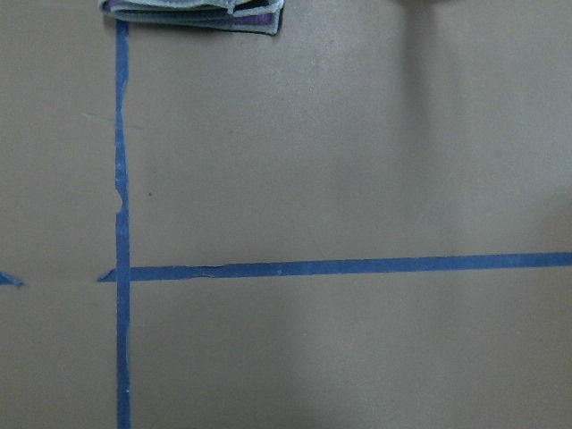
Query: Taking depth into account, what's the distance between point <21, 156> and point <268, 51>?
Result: Straight line: 20.1 centimetres.
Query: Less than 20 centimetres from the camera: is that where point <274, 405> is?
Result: No
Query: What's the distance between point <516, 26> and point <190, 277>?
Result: Looks like 30.2 centimetres.
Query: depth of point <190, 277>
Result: 30.0 centimetres, roughly.
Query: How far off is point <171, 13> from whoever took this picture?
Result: The camera is 29.9 centimetres from point <171, 13>.
